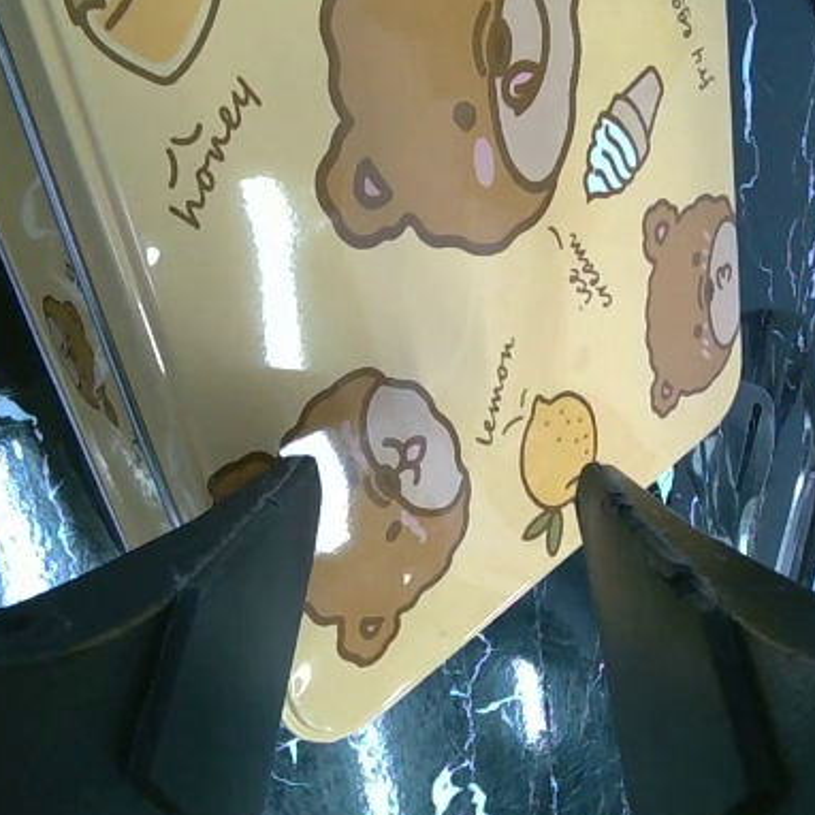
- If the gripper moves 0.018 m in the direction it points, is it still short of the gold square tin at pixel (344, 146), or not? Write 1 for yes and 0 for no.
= 1
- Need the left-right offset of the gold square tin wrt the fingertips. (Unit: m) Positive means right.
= -0.017
